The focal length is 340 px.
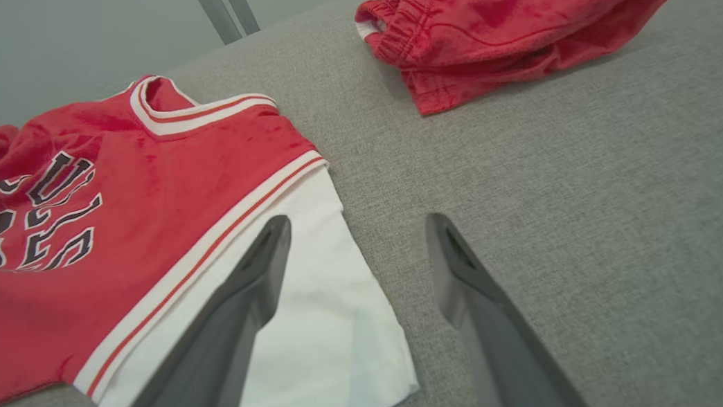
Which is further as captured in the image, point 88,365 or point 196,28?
point 196,28

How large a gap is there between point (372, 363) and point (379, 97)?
16.1 cm

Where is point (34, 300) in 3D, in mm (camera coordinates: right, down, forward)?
(-174, 52, 169)

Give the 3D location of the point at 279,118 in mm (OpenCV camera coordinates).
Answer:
(-52, -54, 214)

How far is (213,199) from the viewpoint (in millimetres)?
192

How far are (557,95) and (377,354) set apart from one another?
6.65 inches

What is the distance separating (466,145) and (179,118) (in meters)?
0.189

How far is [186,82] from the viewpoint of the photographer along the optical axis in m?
0.326

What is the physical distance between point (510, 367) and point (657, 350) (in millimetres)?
103

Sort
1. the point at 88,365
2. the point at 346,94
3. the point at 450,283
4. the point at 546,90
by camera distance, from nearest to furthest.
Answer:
the point at 450,283 → the point at 88,365 → the point at 546,90 → the point at 346,94

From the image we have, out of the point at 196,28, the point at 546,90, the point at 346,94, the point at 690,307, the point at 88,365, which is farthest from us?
the point at 196,28

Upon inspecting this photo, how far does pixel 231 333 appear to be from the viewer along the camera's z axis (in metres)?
0.070

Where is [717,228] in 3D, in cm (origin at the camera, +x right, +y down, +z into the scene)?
(14.5, 1.0, 14.0)

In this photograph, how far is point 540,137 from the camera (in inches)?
7.14

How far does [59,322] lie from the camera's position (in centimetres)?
16.7

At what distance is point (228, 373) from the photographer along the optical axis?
0.214ft

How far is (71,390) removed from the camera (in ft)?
0.524

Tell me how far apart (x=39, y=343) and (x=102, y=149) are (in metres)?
0.137

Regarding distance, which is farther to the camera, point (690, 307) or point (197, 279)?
point (197, 279)

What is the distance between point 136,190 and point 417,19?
0.664ft

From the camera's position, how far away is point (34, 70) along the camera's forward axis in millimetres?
589

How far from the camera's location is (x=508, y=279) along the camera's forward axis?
147mm

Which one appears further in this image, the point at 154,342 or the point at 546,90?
the point at 546,90
